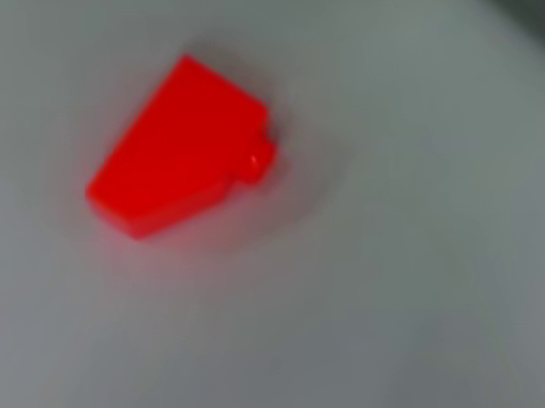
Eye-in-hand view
the red wedge block len (centimeters)	3.3
width (the red wedge block) (centimeters)	2.1
